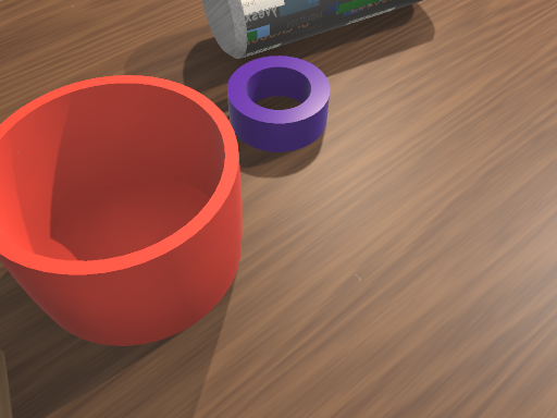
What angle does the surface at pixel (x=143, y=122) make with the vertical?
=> Approx. 1 deg.
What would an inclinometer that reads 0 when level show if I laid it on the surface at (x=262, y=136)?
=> Approx. 90 deg.
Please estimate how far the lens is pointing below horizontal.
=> Approx. 53 deg.
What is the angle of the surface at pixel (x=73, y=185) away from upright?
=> Approx. 3 deg.
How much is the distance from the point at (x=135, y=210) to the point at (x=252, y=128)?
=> Approx. 6.6 cm.
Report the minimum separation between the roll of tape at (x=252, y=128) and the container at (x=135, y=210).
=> Approx. 3.1 cm.
